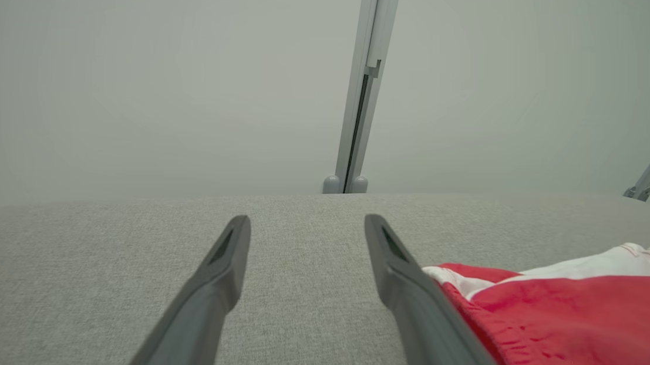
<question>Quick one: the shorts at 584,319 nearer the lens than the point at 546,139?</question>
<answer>yes</answer>
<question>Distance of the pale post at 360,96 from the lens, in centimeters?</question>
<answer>66.2 cm</answer>
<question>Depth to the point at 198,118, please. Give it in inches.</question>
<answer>23.1 in</answer>
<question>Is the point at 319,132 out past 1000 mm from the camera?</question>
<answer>no</answer>
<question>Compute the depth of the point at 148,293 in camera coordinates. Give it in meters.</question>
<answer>0.196 m</answer>
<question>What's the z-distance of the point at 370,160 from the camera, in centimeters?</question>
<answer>71.9 cm</answer>
